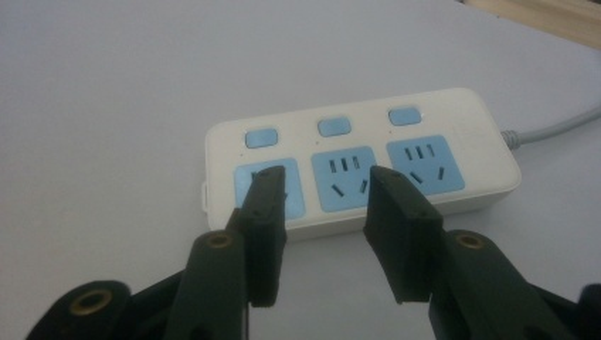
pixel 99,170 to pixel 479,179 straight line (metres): 0.229
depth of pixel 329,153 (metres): 0.169
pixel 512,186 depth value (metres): 0.160
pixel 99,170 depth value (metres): 0.201
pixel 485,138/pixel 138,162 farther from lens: pixel 138,162
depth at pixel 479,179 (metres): 0.161
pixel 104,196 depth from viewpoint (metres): 0.193
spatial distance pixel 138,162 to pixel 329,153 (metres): 0.128
